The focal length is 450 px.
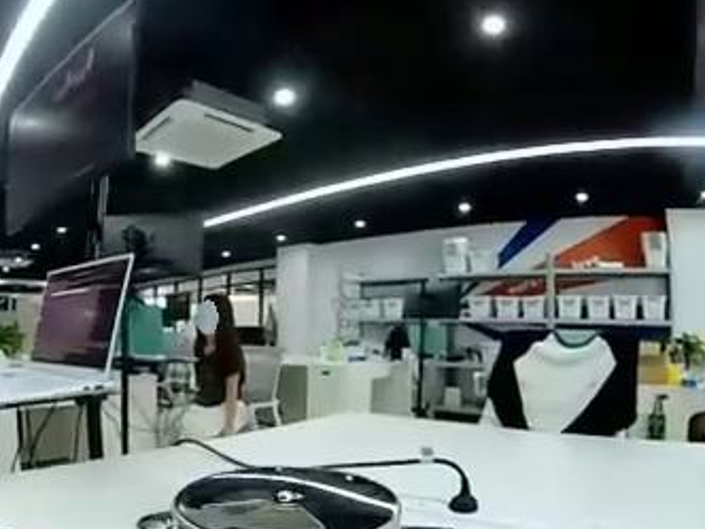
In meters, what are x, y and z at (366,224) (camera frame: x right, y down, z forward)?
(0.191, -0.550, 6.072)

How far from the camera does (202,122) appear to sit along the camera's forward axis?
9.979 feet

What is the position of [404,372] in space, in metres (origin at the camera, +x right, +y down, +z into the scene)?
(0.528, 1.055, 4.348)

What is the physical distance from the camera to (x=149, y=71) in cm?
281.3

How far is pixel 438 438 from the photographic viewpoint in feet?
2.982

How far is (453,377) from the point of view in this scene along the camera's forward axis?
5.071m

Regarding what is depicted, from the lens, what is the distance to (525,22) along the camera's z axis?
8.065 ft

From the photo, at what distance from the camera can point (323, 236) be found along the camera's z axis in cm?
620.9

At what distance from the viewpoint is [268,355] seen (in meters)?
2.775

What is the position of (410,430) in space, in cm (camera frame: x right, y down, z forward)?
(14.4, 38.1, 99.6)

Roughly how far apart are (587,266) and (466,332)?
173.6 centimetres

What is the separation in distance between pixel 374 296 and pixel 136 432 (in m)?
4.237

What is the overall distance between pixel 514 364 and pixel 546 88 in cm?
281.7

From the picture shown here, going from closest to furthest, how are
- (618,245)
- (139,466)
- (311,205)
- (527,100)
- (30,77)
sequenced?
(139,466)
(30,77)
(527,100)
(618,245)
(311,205)

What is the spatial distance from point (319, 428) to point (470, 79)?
3.023 metres

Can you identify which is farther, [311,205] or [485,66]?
[311,205]

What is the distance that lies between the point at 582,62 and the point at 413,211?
337.5 centimetres

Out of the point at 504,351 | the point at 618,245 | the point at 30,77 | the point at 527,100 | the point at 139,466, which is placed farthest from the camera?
the point at 618,245

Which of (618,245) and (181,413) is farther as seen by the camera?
(618,245)

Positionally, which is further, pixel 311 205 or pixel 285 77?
pixel 311 205

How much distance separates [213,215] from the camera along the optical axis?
5411 mm

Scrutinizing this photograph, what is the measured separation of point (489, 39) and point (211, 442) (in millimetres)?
2962

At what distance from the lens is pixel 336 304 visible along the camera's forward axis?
6.022 meters
